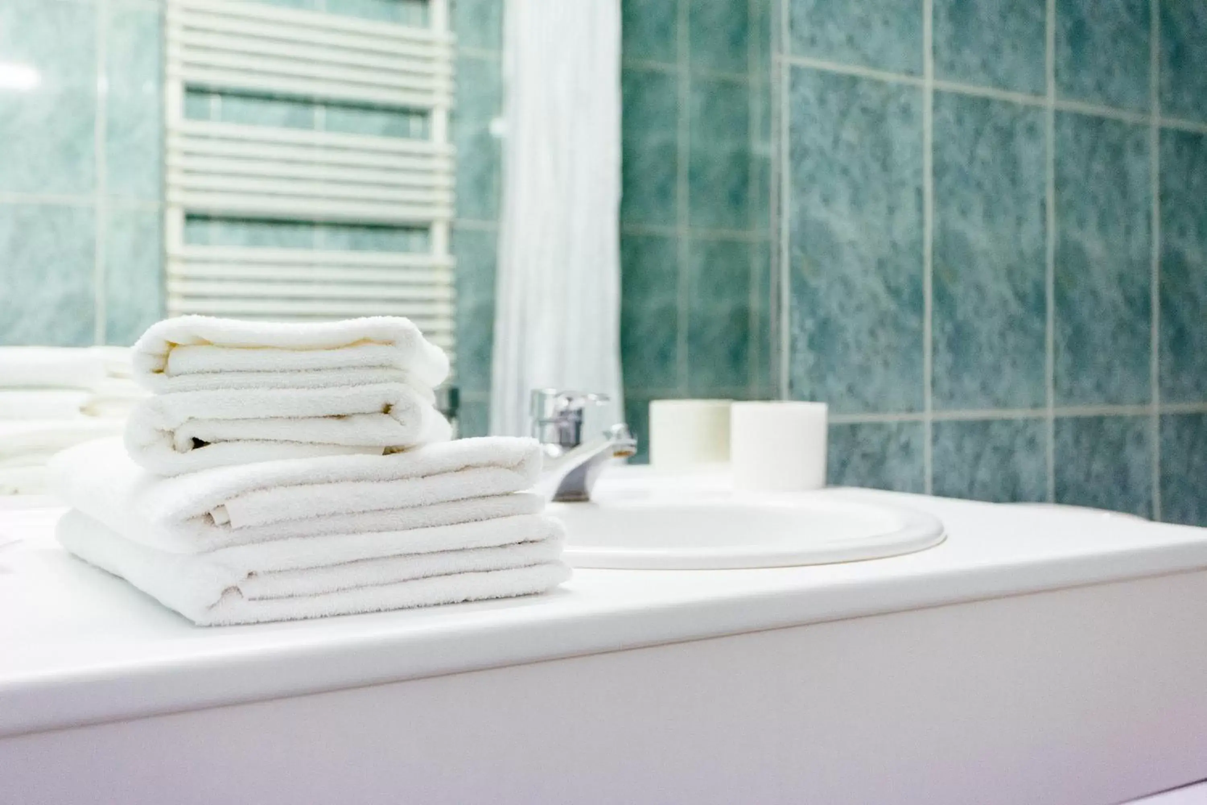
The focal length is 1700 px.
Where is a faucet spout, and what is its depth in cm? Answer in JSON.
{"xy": [583, 465], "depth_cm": 160.6}
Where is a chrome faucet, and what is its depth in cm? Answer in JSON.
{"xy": [569, 443], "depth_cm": 167.5}
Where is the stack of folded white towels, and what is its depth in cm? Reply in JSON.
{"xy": [302, 479], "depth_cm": 113.6}
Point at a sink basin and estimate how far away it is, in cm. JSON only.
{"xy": [738, 529], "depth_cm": 159.0}
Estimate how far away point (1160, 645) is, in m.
1.375
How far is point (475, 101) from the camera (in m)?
1.715
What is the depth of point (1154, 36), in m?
2.199
